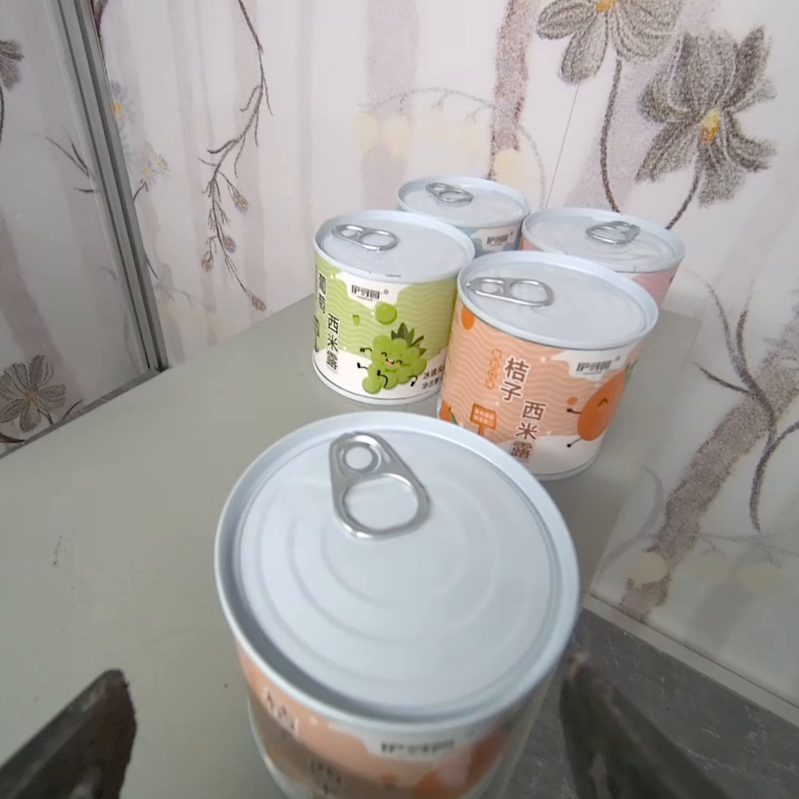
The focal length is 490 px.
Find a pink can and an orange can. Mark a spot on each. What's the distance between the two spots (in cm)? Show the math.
Pink can: pixel (625, 243), depth: about 24.2 cm
Orange can: pixel (552, 318), depth: about 18.3 cm
Gap in the image plane: about 7.5 cm
Depth gap = 24.2 - 18.3 = 5.9 cm
Total distance = sqrt(gap in the image plane^2 + depth gap^2) = sqrt(7.5^2 + 5.9^2) = 9.5 cm
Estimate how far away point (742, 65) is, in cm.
32.9
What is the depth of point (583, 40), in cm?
37.0
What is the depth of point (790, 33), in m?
0.311
